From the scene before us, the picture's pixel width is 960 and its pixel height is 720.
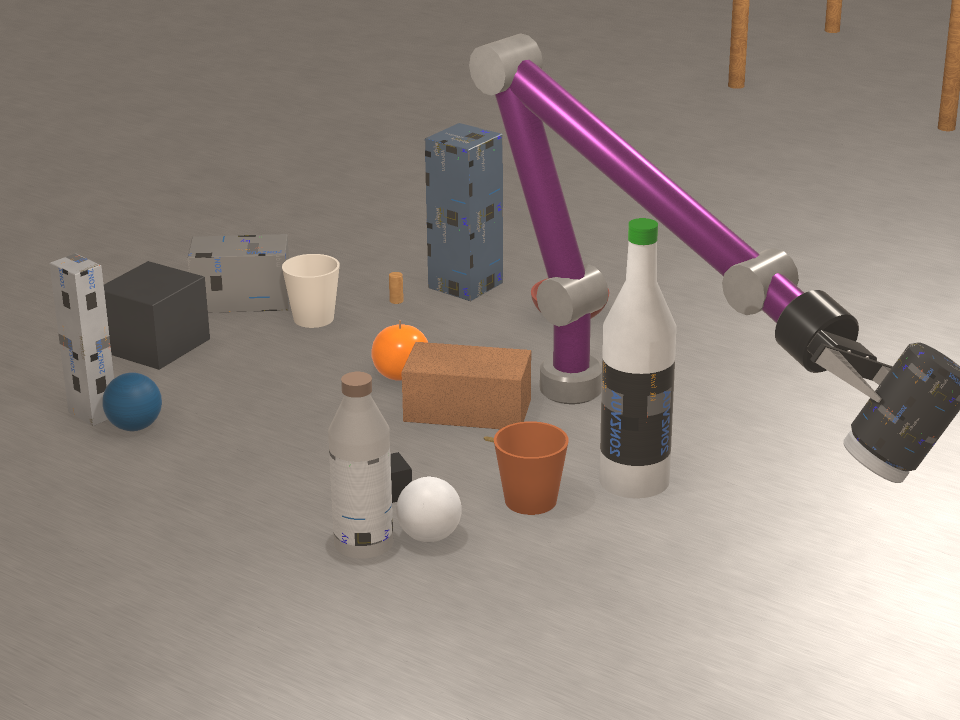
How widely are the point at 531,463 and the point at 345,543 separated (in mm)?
207

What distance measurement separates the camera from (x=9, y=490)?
1.982m

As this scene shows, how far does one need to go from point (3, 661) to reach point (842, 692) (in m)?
0.773

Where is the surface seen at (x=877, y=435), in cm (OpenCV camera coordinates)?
(39.0, 7.4, 180.0)

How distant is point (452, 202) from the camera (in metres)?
2.348

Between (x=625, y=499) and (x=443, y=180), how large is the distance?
1.896 ft

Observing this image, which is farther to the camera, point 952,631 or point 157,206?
point 157,206

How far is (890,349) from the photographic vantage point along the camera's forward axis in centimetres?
226.2

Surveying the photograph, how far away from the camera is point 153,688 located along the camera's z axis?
1.671 m

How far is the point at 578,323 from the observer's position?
83.04 inches

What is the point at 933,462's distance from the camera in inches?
79.44

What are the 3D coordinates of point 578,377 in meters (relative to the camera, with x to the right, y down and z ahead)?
(0.114, 0.020, 2.128)

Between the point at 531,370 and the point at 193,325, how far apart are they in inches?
16.63

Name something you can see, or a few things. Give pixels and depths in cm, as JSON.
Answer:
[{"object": "box", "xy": [82, 335], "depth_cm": 205.3}, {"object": "ball", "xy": [132, 401], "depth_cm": 205.5}]

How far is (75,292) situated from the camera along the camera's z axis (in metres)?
2.030

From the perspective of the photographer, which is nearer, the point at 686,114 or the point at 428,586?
the point at 428,586

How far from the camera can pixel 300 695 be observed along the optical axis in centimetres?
166.0

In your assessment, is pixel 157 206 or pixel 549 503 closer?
pixel 549 503
